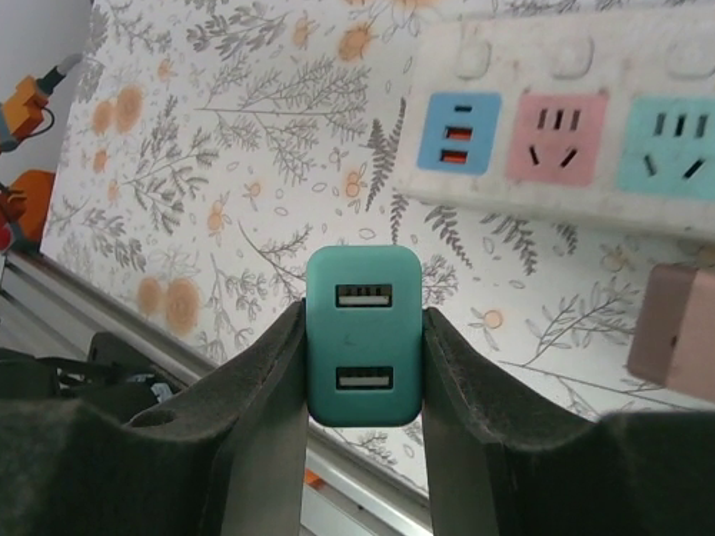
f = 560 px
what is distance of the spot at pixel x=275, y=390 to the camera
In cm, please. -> 9.6
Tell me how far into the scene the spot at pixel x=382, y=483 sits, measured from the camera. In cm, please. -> 28.4
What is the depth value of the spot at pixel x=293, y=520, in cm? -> 12.0
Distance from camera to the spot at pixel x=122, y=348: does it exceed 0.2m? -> Yes.
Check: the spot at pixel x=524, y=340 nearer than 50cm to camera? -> Yes.
